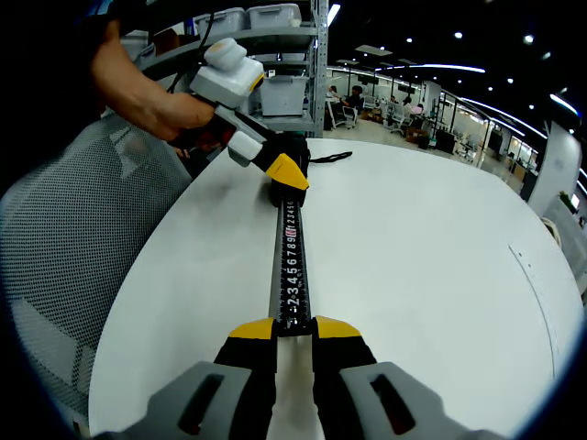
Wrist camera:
Camera-wise, the surface at (x=368, y=104) or the surface at (x=319, y=269), which is closer?
Answer:
the surface at (x=319, y=269)
Please give distance of the surface at (x=440, y=325) from the surface at (x=319, y=269). A rough figure will do.
Answer:
13 cm
Which object lies further away from the lens, the surface at (x=421, y=270) or the surface at (x=440, y=325)?
Answer:
the surface at (x=421, y=270)
From this vantage point, how far off is the surface at (x=153, y=195)? A rough figure will do.
Answer:
24 cm
Depth reading at the surface at (x=188, y=338)? A rough figure will do.
Answer:
12 cm
Can you estimate how far the surface at (x=188, y=338) is from the surface at (x=233, y=131)? A rough figure will do.
Answer:
20 cm
